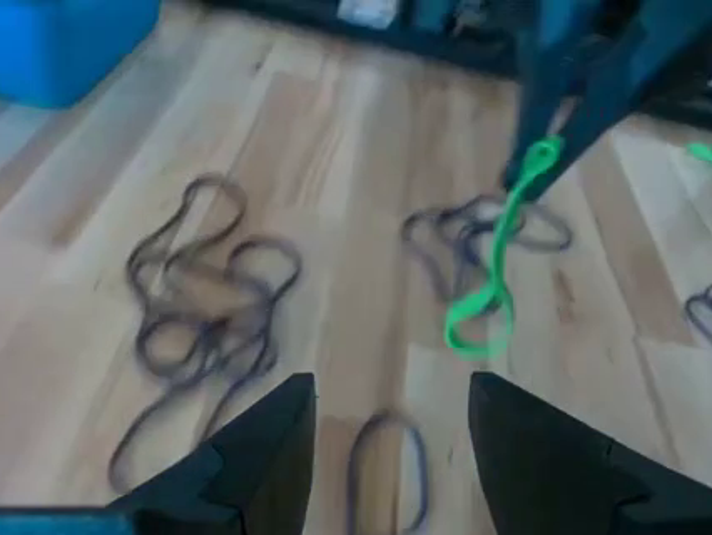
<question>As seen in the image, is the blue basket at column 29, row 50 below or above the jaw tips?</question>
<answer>above</answer>
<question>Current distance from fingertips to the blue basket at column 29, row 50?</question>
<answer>about 13.0 in</answer>
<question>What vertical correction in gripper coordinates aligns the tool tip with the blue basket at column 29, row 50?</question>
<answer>3.5 in up</answer>
